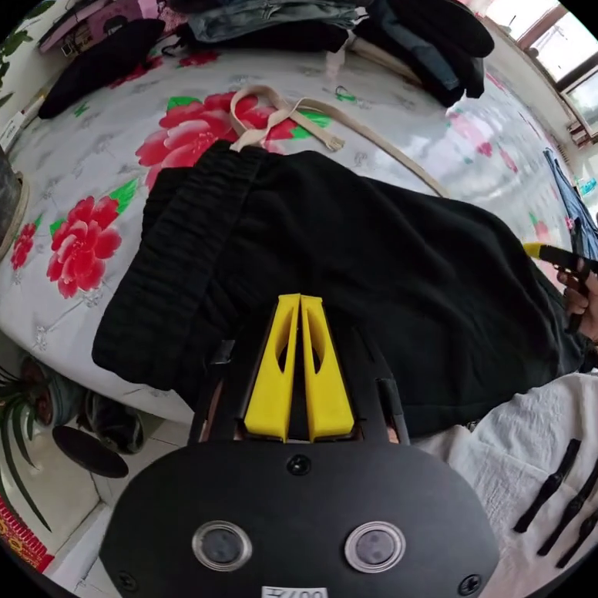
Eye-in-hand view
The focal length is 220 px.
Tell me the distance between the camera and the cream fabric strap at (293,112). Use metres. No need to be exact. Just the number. 0.20
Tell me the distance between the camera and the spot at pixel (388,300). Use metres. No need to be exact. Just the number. 0.17
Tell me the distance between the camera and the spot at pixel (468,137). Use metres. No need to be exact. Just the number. 0.27
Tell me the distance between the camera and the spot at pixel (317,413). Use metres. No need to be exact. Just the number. 0.06
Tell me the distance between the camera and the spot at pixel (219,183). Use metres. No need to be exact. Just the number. 0.14
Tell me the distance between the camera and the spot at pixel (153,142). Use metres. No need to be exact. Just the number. 0.18
